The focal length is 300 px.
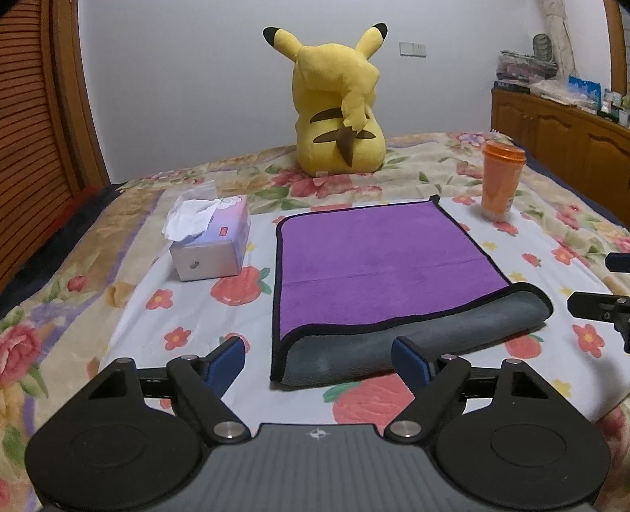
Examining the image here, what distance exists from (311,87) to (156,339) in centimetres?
60.1

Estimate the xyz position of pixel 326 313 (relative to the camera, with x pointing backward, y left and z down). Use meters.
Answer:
(-0.301, -0.011, 0.059)

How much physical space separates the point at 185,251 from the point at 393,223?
30.4cm

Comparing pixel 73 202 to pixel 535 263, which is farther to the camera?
pixel 73 202

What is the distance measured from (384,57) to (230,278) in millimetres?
1590

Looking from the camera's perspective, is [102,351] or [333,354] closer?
[333,354]

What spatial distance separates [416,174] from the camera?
2.238 feet

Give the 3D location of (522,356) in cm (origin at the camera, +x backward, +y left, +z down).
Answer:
(-22.6, -20.1, 9.4)

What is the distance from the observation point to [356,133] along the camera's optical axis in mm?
631

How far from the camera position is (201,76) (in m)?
1.313

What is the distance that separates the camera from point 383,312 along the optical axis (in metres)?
0.295

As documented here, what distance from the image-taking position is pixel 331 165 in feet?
2.236

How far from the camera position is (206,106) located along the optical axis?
1412 mm

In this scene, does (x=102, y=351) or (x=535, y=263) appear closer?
(x=102, y=351)

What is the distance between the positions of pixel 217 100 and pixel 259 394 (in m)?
1.595

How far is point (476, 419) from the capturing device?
0.056m

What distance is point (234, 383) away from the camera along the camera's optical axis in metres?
0.239

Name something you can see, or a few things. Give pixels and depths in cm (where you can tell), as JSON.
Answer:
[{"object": "yellow Pikachu plush", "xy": [336, 107], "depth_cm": 63.9}, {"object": "tissue box", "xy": [212, 243], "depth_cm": 35.0}, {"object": "orange lidded cup", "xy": [501, 175], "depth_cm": 40.2}, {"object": "towel", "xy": [381, 255], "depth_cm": 38.1}, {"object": "wooden cabinet", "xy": [565, 131]}]
